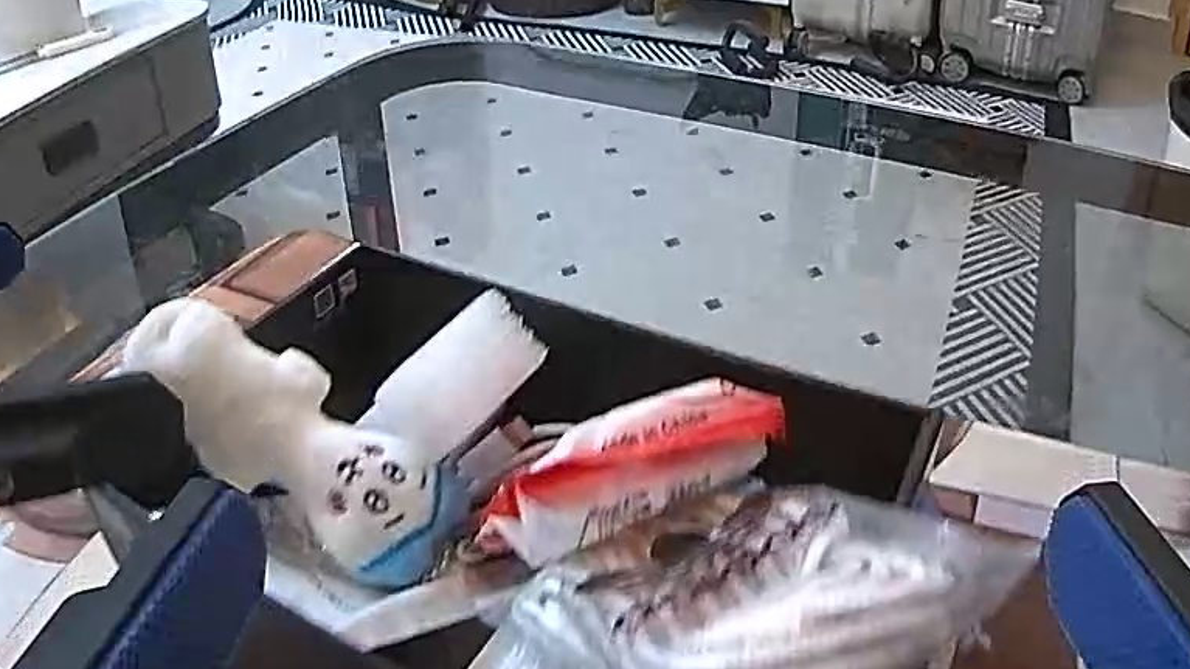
Operator: If this photo were printed on thin paper and held up to a light, would the red-and-white packet at [692, 440] look to the right or left of the white plush toy when seen from the back?
Robot: left
Operator: If a cover slid in from the right edge of the image, would the white plush toy be hidden after or before the red-and-white packet at [692, 440]?
Robot: after
